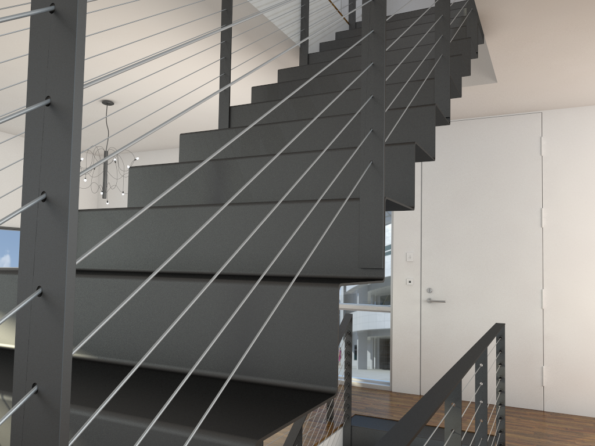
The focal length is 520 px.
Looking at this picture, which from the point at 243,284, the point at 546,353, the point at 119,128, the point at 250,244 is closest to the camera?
the point at 243,284

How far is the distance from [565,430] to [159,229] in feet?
10.2

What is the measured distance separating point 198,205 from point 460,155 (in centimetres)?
327

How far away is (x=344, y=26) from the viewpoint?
340 centimetres

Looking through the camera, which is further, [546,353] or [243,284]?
[546,353]

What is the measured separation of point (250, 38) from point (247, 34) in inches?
1.9

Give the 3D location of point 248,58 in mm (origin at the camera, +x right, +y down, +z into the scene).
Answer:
(-278, -1022, 2953)

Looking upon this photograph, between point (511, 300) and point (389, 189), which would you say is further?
point (511, 300)

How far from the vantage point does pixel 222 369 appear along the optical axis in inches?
34.5

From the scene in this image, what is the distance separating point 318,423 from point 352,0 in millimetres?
2811

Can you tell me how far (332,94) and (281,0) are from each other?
99cm

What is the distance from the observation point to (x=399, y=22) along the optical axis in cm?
307

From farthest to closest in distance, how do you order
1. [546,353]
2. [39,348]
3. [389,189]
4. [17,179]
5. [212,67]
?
1. [17,179]
2. [546,353]
3. [212,67]
4. [389,189]
5. [39,348]

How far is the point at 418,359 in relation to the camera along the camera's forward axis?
4.13 metres

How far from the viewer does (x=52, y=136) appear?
0.36 metres

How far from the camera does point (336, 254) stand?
1058mm

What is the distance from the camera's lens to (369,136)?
1.03 metres

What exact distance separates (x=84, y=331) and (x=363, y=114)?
71cm

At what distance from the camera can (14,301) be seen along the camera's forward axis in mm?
1120

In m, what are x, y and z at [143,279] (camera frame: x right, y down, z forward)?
(-0.29, 0.08, 0.97)

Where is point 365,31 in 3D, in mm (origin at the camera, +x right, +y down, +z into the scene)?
(138, -419, 1049)

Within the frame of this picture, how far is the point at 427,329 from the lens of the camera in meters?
4.10

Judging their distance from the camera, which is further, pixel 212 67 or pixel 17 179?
pixel 17 179
